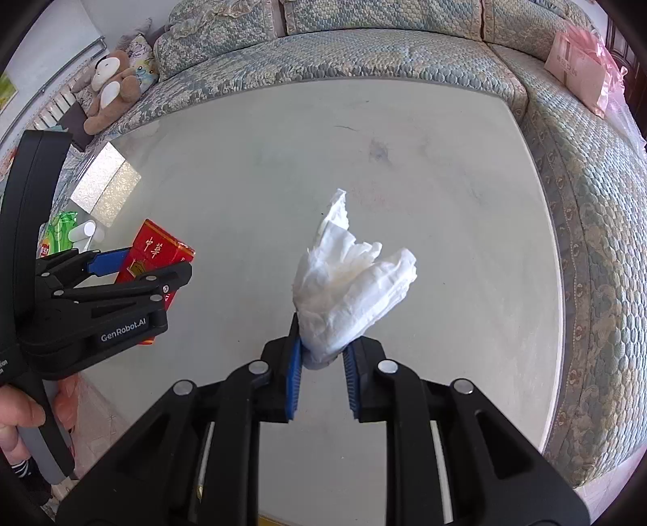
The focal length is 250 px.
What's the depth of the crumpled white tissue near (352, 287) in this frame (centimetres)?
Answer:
9 cm
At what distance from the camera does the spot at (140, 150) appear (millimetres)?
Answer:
472 mm
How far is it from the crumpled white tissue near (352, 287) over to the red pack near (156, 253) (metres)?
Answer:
0.16 m
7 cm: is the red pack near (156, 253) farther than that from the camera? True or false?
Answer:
True
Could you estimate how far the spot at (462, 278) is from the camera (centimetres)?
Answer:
21 cm
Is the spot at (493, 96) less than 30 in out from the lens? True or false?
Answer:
True
